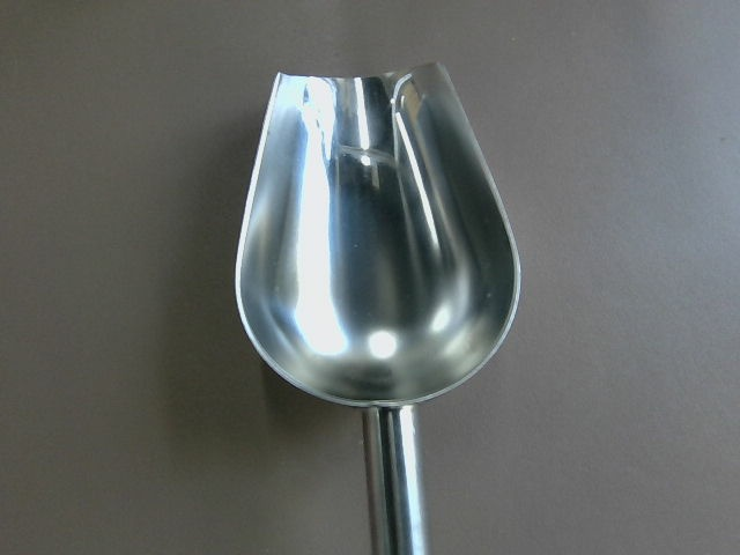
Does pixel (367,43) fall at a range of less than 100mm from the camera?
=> Nope
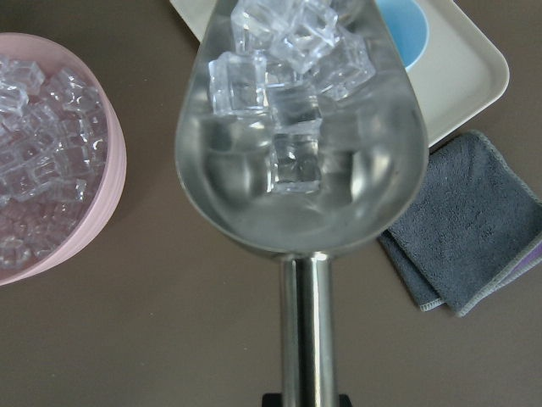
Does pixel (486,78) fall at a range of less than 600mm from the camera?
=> Yep
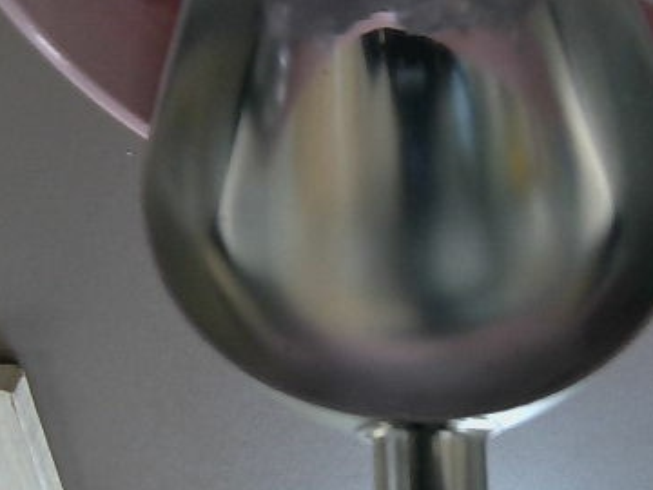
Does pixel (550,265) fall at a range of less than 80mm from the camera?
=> Nope
